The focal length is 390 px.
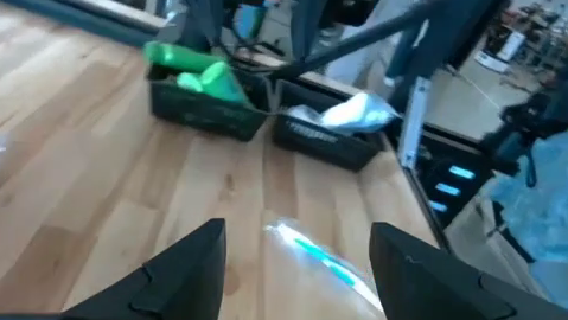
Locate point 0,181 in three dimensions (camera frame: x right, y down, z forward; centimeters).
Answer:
(-23.6, 1.8, 30.4)

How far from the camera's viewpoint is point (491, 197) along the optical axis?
2615 millimetres

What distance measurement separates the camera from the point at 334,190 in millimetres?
488

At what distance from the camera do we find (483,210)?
267.2cm

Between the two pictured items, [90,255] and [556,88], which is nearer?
[90,255]

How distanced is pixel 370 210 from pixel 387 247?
0.396m

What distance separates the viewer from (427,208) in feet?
1.766

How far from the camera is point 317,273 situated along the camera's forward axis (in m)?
0.357

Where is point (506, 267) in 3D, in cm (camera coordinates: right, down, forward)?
(128.4, 62.1, 224.2)

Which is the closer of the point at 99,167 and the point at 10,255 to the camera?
the point at 10,255

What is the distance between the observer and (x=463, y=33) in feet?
2.094

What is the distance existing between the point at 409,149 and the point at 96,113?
1.524 feet

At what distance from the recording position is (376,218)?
0.469 metres

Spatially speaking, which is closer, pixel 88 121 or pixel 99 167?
pixel 99 167

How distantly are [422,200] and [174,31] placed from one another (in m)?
0.480

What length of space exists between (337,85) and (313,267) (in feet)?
1.588

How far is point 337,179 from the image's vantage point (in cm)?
51.2
